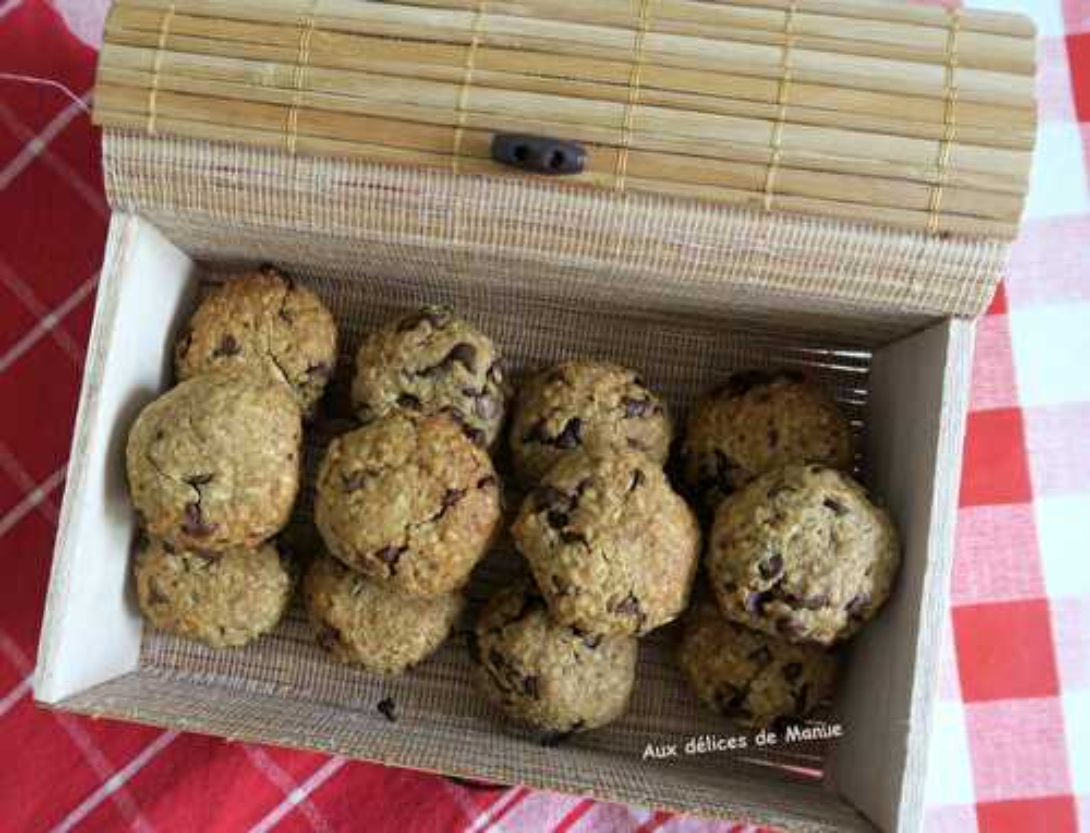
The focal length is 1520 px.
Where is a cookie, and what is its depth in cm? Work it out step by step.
Location: (803, 554)
Edge pixels: (709, 548), (897, 561)
Size in pixels = sqrt((897 - 709)^2 + (561 - 548)^2) = 188 px
Real size ≈ 5.2 cm
Depth = focal length * real size / size in pixels = 1520 * 5.2 / 188 = 42.0 cm
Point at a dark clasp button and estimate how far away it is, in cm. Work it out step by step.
Location: (539, 153)
Edge pixels: (493, 147), (585, 162)
Size in pixels = sqrt((585 - 493)^2 + (162 - 147)^2) = 93 px
Real size ≈ 2.4 cm
Depth = focal length * real size / size in pixels = 1520 * 2.4 / 93 = 39.2 cm
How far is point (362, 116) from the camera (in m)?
0.41
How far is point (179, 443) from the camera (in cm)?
41.8
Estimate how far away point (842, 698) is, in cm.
46.5
